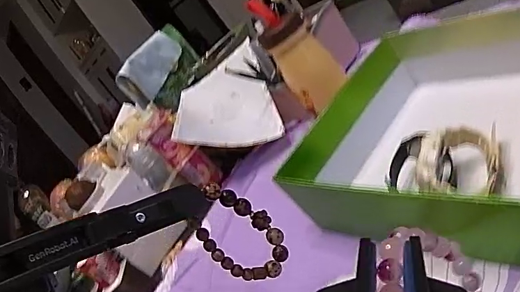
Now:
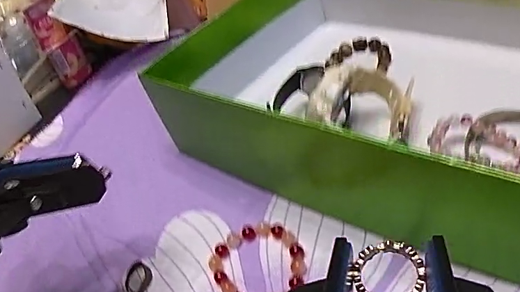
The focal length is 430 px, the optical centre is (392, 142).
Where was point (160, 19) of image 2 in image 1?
[273, 118]
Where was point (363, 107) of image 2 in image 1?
[461, 158]
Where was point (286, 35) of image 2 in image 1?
[386, 109]
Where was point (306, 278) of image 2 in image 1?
out of view
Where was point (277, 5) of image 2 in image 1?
[371, 86]
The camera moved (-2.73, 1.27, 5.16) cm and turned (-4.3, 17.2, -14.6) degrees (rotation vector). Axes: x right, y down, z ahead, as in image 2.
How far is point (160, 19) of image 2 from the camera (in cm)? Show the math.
Same point in image 1: (273, 118)
Lens distortion: too large to triangulate
Estimated depth ≈ 42.4 cm
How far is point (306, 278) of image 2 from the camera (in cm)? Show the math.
Same point in image 1: out of view, so can't triangulate
Estimated depth ≈ 21.1 cm
